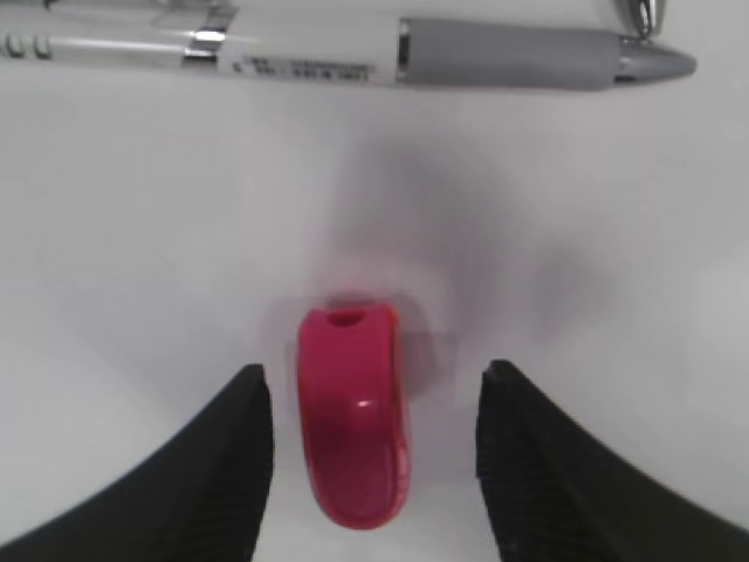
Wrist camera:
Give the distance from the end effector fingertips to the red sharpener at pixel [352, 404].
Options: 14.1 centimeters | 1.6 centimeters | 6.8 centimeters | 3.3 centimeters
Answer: 1.6 centimeters
